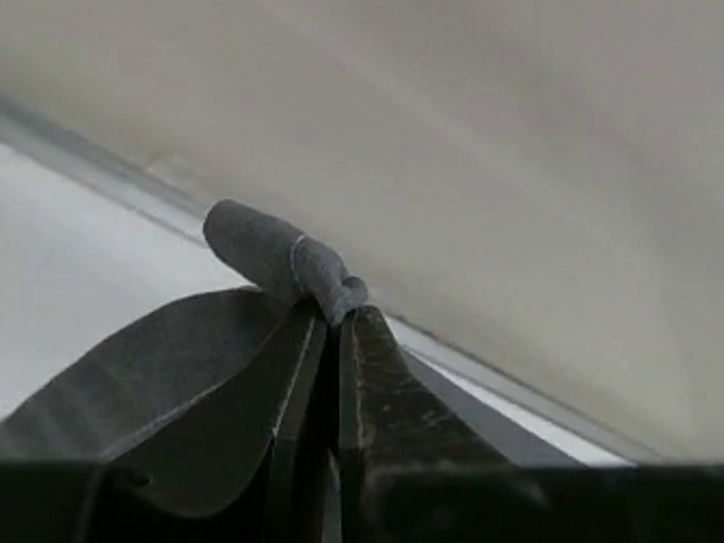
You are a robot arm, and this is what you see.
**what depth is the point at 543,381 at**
It's 89 centimeters away.

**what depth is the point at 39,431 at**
It's 17 centimeters away.

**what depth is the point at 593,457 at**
It's 91 centimeters away.

